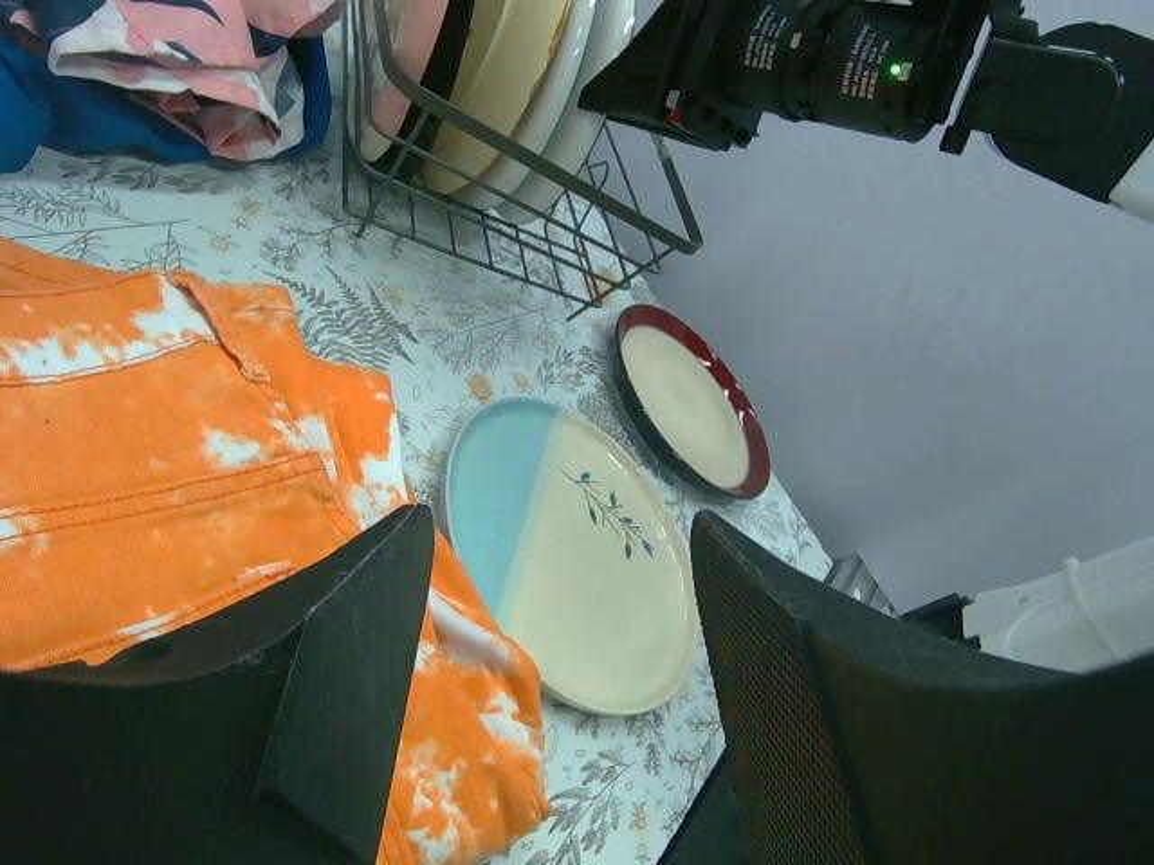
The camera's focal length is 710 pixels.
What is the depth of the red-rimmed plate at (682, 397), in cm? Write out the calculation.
Actual size ≈ 19.7 cm
Opposite edges: (624, 310), (749, 498)
Apparent size = √((749 - 624)² + (498 - 310)²) = 226 px
Distance from the camera = focal length · actual size / apparent size = 710 · 19.7 / 226 = 61.9 cm
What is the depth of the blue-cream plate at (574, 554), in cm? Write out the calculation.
Actual size ≈ 20.7 cm
Opposite edges: (487, 406), (663, 702)
Apparent size = √((663 - 487)² + (702 - 406)²) = 344 px
Distance from the camera = focal length · actual size / apparent size = 710 · 20.7 / 344 = 42.7 cm
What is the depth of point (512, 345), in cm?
51.7
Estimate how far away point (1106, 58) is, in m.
0.275
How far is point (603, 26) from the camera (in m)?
0.421
